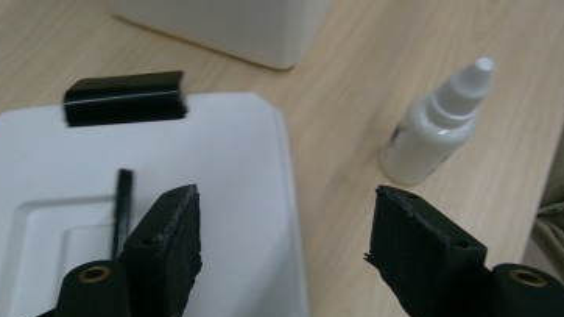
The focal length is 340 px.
<question>what's the camera-frame offset from the black clip located at 123,97 to the flat white lid located at 83,211 (left/right, up/down, forward/back)?</question>
<answer>Left: 1.7 centimetres, down: 6.2 centimetres, back: 1.1 centimetres.</answer>
<question>In the photo, is the small white dropper bottle right or left of the flat white lid?</question>
<answer>Right.</answer>
<question>When the flat white lid is moved to the small white dropper bottle, is the motion up or down in the image?</question>
<answer>Up.</answer>
